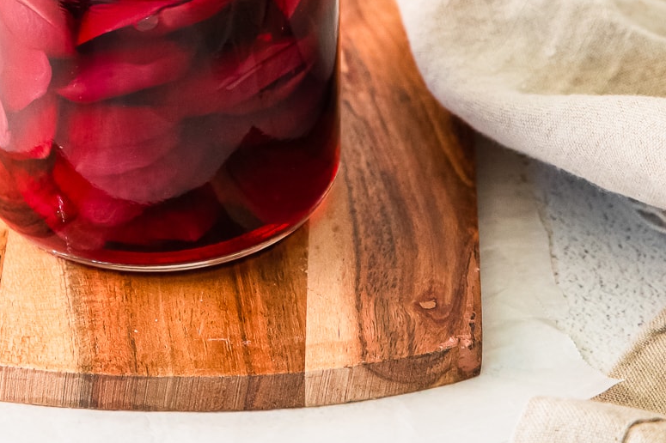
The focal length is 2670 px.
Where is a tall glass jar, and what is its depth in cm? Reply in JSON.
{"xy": [153, 33], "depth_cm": 60.1}
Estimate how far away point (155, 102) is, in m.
0.605
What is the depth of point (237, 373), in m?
0.611
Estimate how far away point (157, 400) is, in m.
0.614
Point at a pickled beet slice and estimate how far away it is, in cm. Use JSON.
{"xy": [180, 160], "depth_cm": 61.2}
